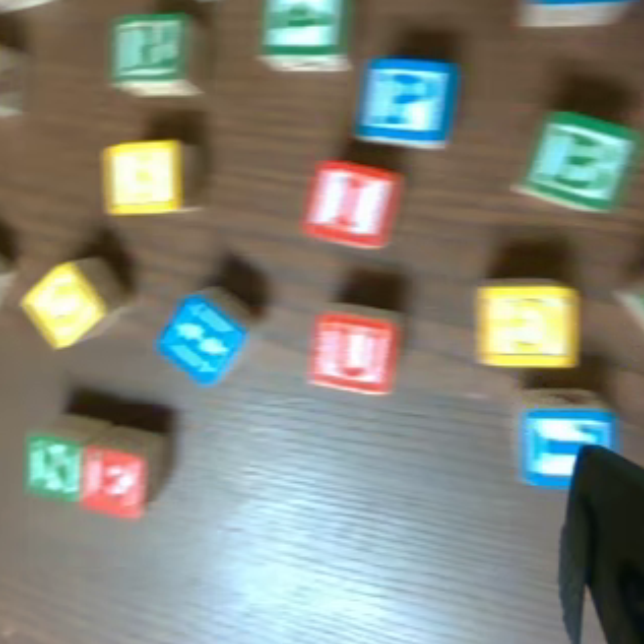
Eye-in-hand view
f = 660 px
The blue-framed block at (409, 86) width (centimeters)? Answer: 3.6 cm
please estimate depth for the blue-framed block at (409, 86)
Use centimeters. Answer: 25.0 cm
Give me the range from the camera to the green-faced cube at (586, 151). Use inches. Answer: 9.3 in
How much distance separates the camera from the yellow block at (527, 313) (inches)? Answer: 9.7 in
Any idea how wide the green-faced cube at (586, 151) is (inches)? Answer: 1.3 in
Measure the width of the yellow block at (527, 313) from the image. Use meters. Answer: 0.035 m
